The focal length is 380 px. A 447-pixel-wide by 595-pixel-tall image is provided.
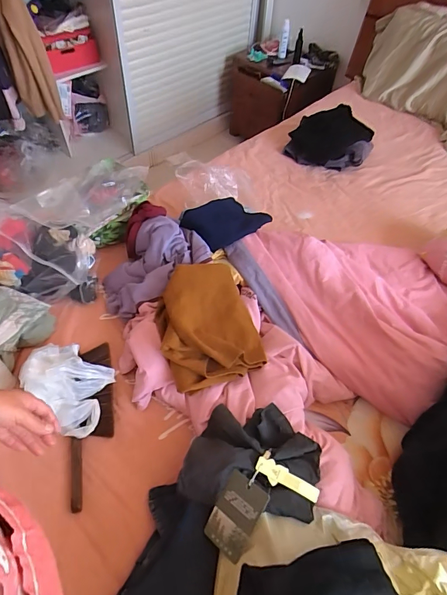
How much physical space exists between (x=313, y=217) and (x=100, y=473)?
1018 millimetres

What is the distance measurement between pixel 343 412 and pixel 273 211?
28.43 inches

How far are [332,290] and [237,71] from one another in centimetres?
160.3

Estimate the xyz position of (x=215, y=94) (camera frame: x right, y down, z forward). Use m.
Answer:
(-0.050, -1.280, 2.369)

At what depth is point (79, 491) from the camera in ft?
2.443

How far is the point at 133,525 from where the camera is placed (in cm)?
71.2

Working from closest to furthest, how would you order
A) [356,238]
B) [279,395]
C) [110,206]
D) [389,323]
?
[279,395], [389,323], [110,206], [356,238]

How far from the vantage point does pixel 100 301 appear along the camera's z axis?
1.025m

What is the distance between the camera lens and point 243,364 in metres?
0.820

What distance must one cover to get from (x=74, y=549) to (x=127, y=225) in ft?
2.591

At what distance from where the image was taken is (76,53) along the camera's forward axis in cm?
169.6

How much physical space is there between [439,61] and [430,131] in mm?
281

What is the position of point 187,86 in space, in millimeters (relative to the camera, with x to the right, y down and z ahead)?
(-208, -1220, 2170)

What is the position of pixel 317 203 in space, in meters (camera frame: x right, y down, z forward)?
(0.343, -0.343, 1.361)

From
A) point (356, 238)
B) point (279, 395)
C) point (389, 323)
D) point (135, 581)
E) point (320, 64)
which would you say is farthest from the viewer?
point (320, 64)

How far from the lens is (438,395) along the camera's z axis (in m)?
0.804

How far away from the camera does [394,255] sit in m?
1.149

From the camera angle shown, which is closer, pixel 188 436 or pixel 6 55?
pixel 188 436

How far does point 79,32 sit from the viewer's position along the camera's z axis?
1686 mm

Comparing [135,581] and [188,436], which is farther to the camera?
[188,436]

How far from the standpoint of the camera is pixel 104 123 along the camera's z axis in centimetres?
212.9

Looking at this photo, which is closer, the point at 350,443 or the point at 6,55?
the point at 350,443

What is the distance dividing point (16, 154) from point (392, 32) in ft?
5.837
